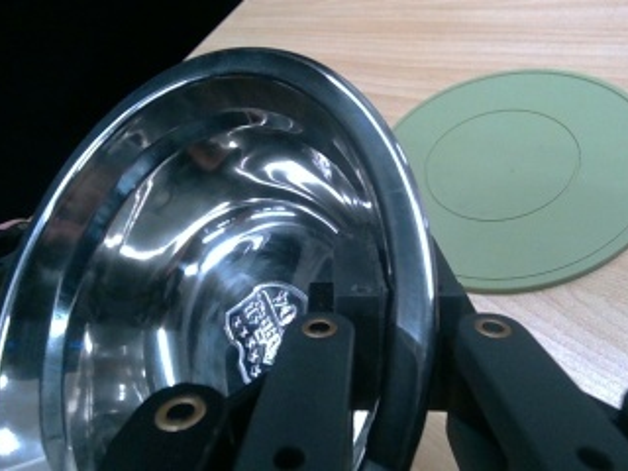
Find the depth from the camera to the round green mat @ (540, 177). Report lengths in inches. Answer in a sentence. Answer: The z-distance from the camera to the round green mat @ (540, 177) is 8.7 inches.
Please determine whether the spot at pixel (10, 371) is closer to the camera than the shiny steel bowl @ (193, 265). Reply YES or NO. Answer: YES
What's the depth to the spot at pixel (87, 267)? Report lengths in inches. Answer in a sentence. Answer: The spot at pixel (87, 267) appears at a camera distance of 6.0 inches.
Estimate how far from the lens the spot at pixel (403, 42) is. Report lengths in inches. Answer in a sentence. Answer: Seen from the camera, the spot at pixel (403, 42) lies at a depth of 13.8 inches.
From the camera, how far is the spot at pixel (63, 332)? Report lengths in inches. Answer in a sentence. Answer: From the lens, the spot at pixel (63, 332) is about 5.6 inches away.
